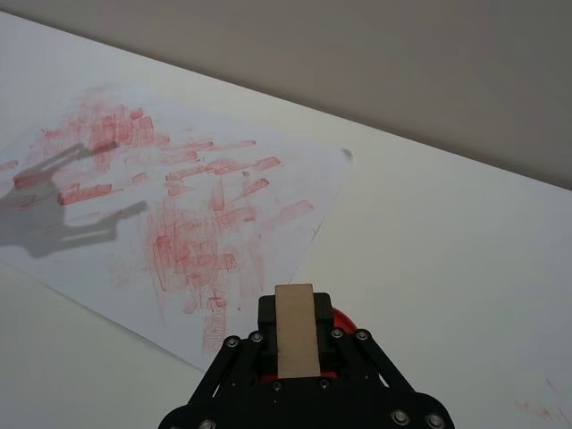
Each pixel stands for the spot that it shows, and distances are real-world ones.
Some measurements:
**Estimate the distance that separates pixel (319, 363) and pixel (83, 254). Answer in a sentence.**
The distance is about 7.8 inches.

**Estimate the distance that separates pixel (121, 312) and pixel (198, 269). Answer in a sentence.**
The distance is about 2.2 inches.

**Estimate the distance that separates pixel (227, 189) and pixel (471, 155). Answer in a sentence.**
The distance is about 8.2 inches.

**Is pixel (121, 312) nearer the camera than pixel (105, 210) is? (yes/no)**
yes

